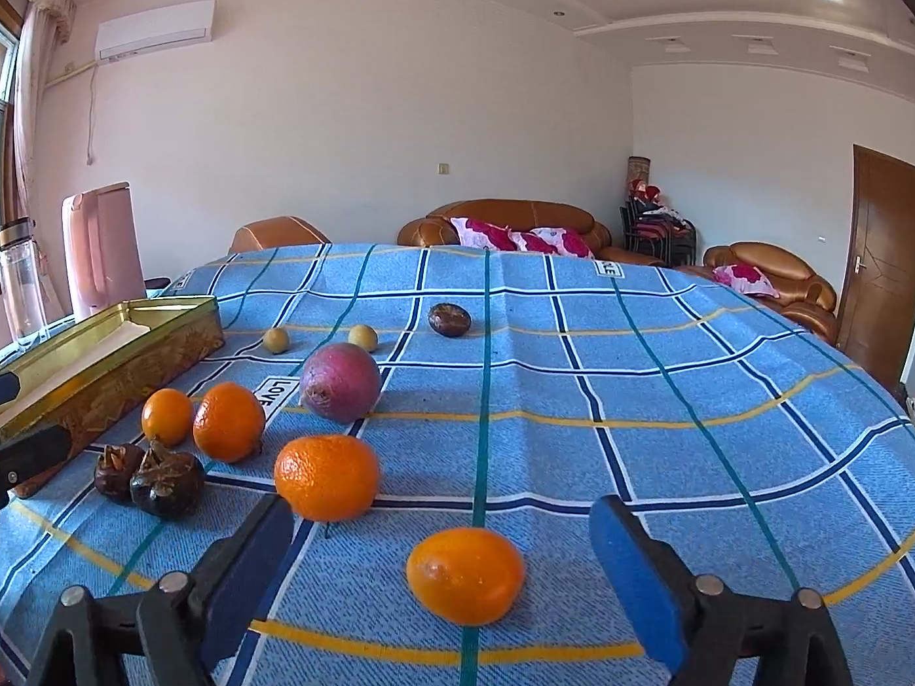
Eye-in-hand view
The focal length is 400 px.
Compared with the pink kettle, the purple fruit seen at (341, 375) sits to the right in the photo.
Carrying the pink kettle to the small orange seen at (465, 573) means a horizontal move to the right in the frame.
Pushing the pink kettle to the purple fruit seen at (341, 375) moves it, in depth from the camera, closer
For the purple fruit seen at (341, 375) versus the small orange seen at (465, 573) in the camera frame, the vertical direction is up.
Vertical direction in the photo, the small orange seen at (465, 573) to the pink kettle: up.
Judged by distance to the camera, the small orange seen at (465, 573) versus the pink kettle is closer.
